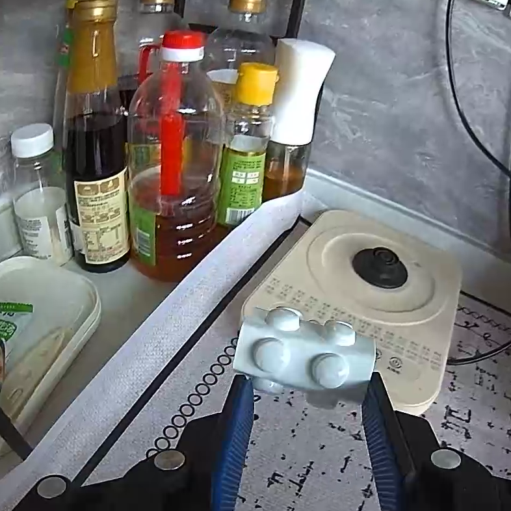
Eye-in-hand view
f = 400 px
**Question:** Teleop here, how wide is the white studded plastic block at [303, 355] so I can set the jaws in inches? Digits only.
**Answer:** 0.8

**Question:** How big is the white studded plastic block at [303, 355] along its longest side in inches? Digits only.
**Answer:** 1.6

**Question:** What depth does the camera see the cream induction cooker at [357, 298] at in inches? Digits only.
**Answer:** 13.9

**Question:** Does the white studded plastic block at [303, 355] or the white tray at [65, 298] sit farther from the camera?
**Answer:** white tray

